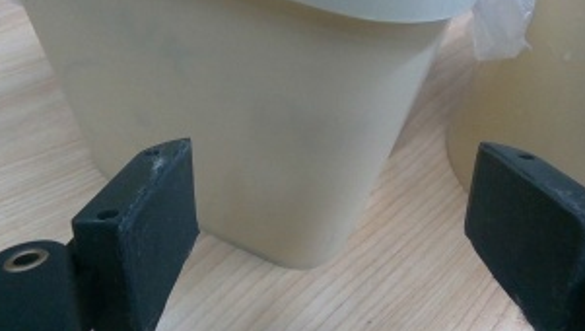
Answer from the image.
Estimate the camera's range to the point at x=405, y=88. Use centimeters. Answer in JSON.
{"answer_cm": 11.6}

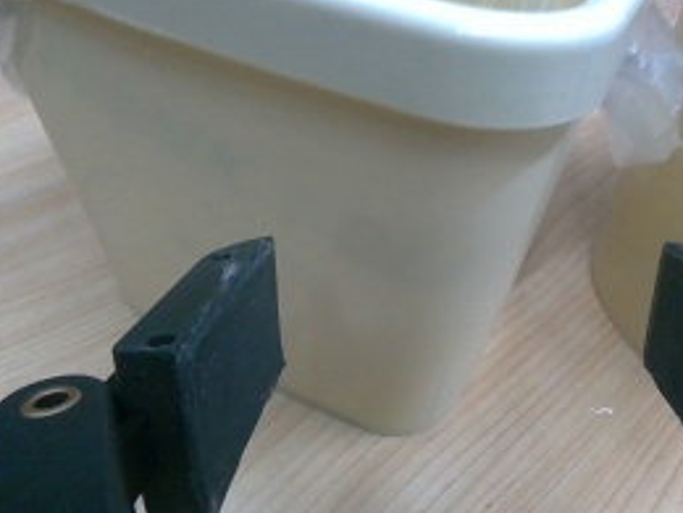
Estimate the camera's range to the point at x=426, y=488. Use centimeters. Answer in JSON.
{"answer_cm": 18.4}

